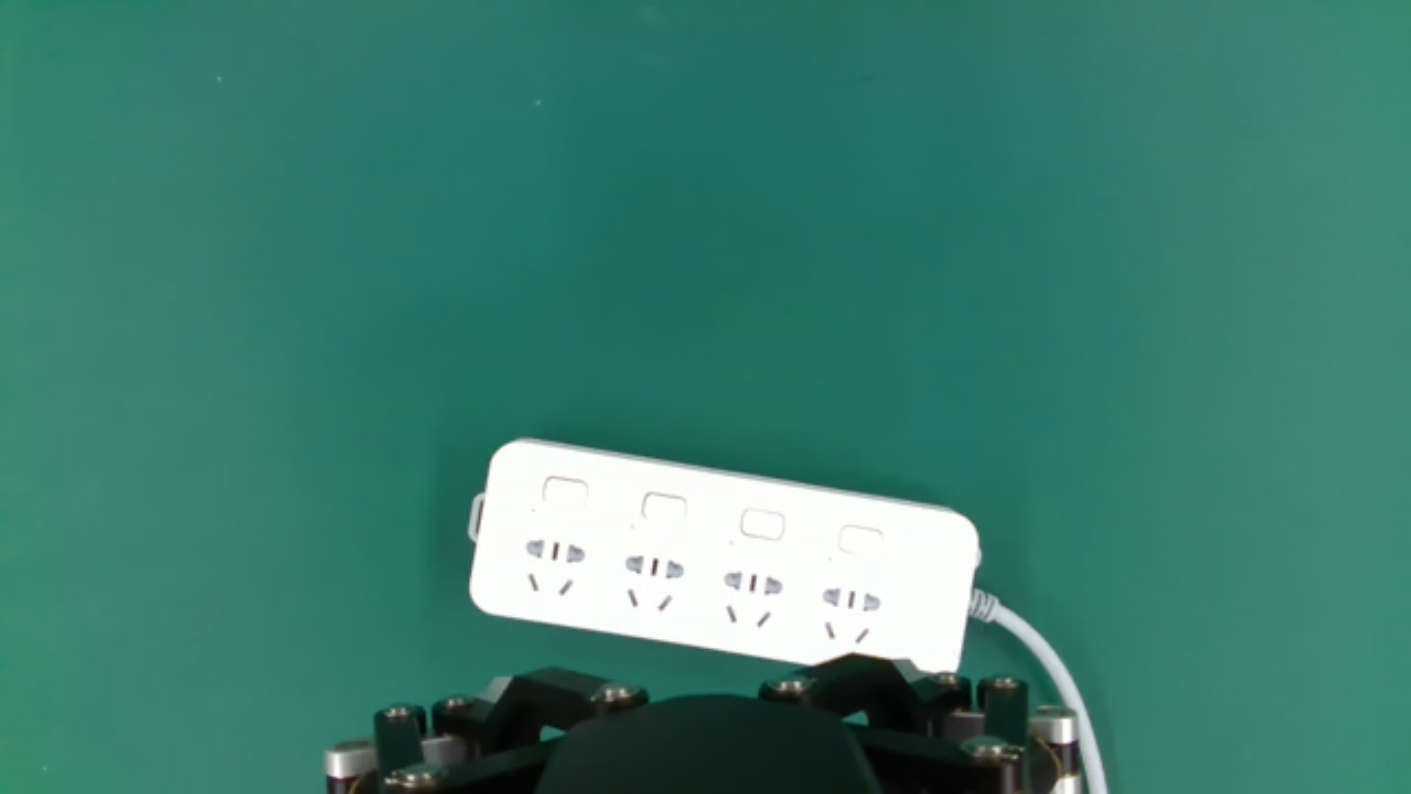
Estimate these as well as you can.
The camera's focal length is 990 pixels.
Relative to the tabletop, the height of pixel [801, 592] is three centimetres.
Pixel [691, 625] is three centimetres above the tabletop.
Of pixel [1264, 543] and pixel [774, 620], pixel [774, 620] is higher.
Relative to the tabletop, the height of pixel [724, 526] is three centimetres.
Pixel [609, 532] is three centimetres above the tabletop.
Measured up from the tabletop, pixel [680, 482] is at three centimetres.
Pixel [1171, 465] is zero centimetres above the tabletop.
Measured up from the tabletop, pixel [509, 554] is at three centimetres.
